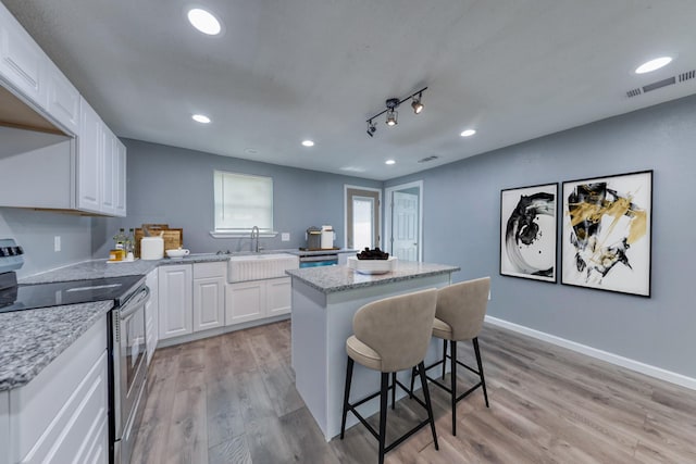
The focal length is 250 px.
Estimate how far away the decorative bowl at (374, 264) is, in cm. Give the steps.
Opposite edges: (346, 264), (396, 264)
Actual span ≈ 37.6 cm
Span in the image = 396 - 346 = 50 px
Depth = focal length * actual span / span in the image = 250 * 37.6 / 50 = 188.0 cm
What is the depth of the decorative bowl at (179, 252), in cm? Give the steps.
Opposite edges: (166, 254), (189, 251)
Actual span ≈ 28.8 cm
Span in the image = sqrt((189 - 166)^2 + (254 - 251)^2) = 23 px
Depth = focal length * actual span / span in the image = 250 * 28.8 / 23 = 313.0 cm
